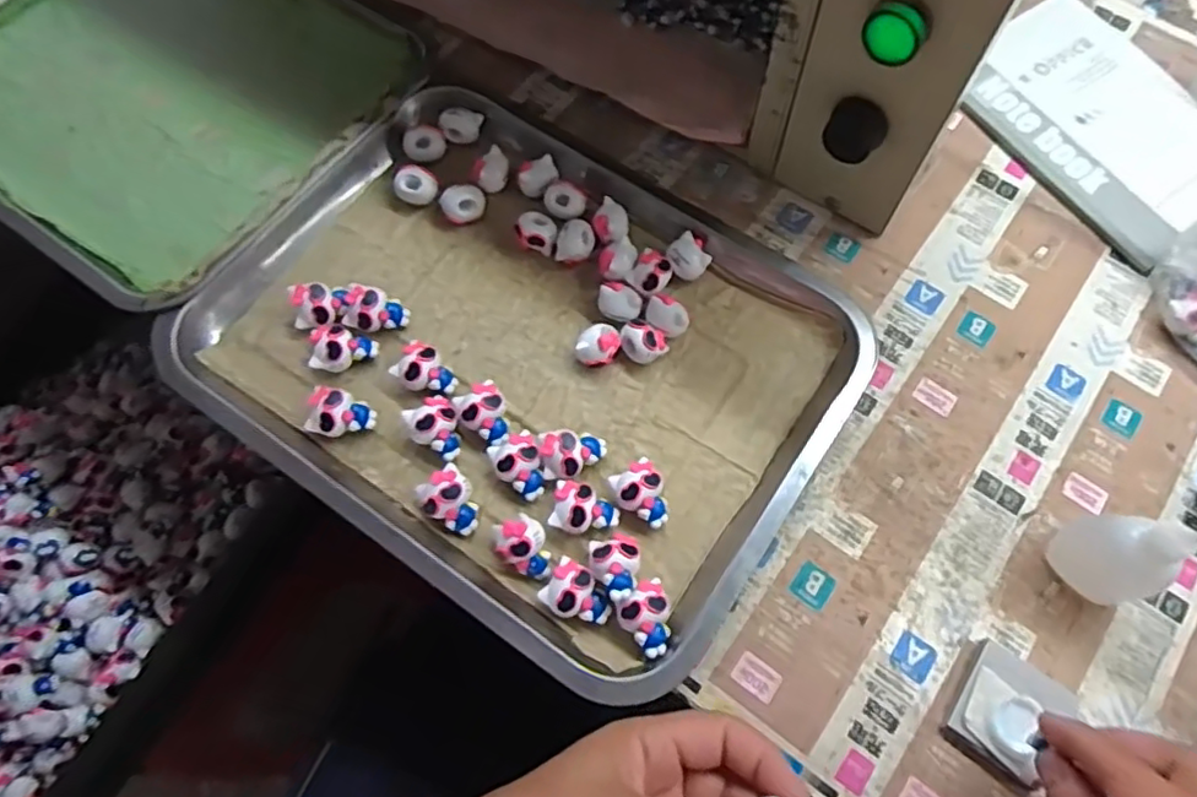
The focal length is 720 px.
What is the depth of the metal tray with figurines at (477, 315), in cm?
41.3
